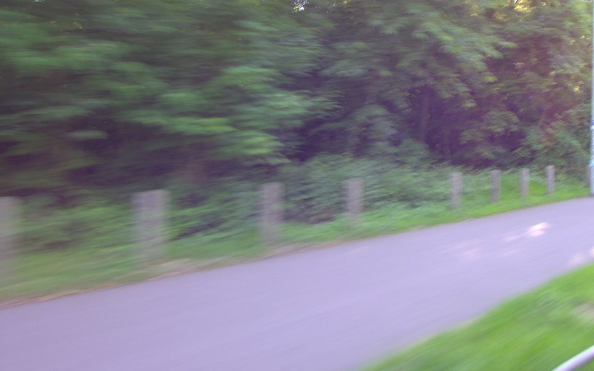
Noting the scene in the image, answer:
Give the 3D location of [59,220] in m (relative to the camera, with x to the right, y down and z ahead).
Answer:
(-3.12, 0.43, 7.02)

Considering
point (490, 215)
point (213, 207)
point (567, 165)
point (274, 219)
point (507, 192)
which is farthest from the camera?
point (567, 165)

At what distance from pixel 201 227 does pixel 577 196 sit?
436 inches

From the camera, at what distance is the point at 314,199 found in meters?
8.87

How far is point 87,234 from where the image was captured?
6897 mm

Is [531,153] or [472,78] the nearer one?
[472,78]

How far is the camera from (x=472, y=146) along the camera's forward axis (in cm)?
1824

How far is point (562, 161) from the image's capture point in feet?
58.5

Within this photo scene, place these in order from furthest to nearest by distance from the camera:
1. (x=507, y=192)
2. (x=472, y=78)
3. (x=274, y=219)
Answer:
(x=472, y=78) > (x=507, y=192) > (x=274, y=219)

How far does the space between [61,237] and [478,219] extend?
720 cm

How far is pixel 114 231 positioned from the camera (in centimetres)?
722

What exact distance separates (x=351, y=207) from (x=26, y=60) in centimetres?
559

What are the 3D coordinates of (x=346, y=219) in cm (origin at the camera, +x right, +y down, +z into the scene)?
(84, 56, 830)

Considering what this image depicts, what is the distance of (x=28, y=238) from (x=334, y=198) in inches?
190

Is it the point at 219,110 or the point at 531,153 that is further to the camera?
the point at 531,153

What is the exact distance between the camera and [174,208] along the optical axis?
887 centimetres

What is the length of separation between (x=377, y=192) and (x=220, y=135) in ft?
12.7

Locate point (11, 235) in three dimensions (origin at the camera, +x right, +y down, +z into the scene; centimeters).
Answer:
(-319, 52, 601)

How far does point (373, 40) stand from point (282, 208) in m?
5.68

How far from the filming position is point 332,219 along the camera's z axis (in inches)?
363

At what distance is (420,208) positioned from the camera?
32.3 feet

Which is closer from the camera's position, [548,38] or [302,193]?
[302,193]

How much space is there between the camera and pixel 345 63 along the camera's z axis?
11.2m
